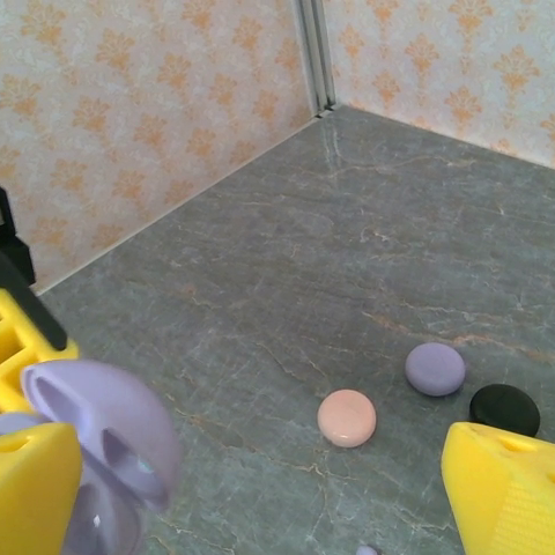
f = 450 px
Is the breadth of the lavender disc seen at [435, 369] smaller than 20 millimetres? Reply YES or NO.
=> NO
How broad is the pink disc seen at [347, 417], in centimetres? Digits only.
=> 4.8
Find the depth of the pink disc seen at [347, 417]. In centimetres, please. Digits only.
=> 37.7
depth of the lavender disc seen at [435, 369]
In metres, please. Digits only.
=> 0.387
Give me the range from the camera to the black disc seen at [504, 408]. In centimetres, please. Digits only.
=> 35.1
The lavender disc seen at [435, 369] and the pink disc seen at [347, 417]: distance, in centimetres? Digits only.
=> 8.7
